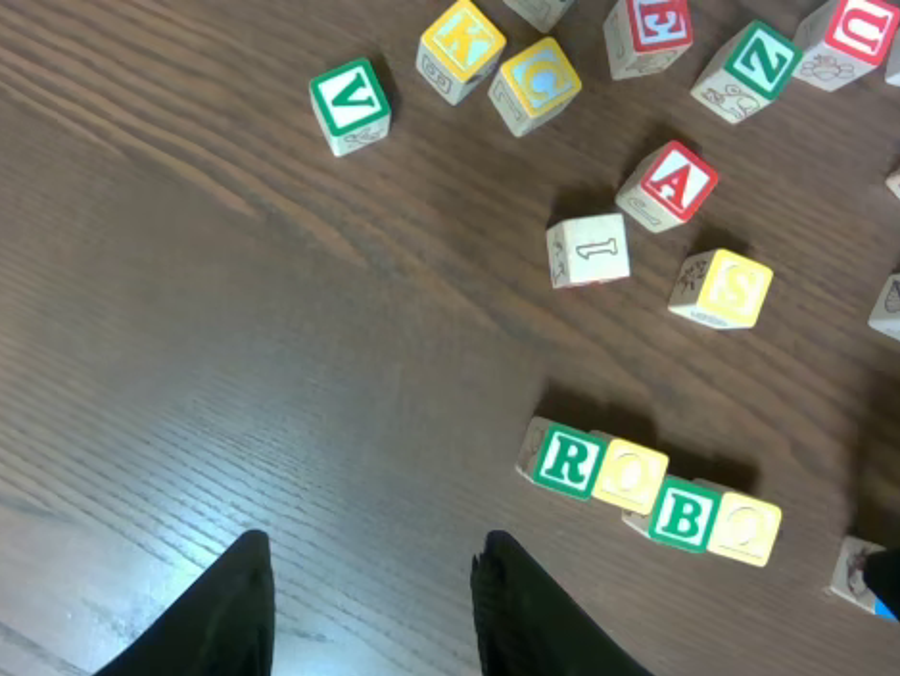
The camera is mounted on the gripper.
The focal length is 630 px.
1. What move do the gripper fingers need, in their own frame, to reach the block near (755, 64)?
184 mm to the right / 63 mm up / 253 mm forward.
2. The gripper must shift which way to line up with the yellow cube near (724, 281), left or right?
Right.
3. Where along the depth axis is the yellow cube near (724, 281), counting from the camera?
Approx. 293 mm.
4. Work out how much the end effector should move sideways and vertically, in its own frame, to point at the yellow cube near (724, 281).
168 mm to the right / 29 mm down.
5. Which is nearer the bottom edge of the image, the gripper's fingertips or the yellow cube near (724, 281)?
The gripper's fingertips.
